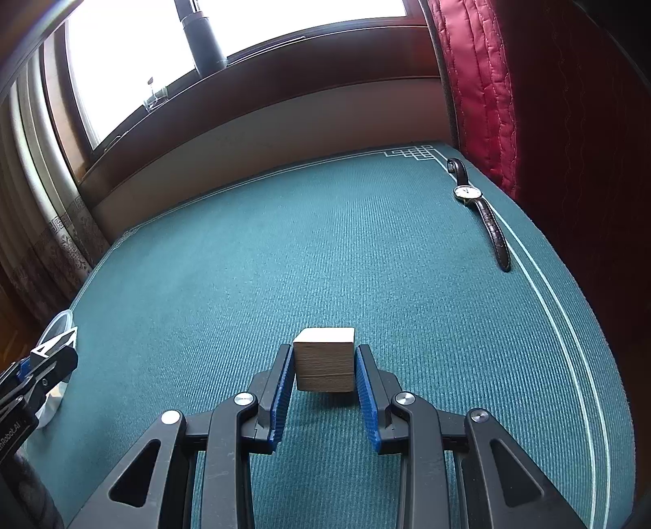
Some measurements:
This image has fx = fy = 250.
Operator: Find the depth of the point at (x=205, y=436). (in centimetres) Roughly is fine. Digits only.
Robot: 6
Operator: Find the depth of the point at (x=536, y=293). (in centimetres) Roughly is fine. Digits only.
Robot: 13
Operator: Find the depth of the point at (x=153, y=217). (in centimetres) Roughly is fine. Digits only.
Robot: 48
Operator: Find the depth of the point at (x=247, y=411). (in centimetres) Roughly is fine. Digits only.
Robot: 7
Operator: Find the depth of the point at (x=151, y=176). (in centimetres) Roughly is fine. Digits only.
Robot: 46
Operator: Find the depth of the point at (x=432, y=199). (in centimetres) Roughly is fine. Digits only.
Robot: 23
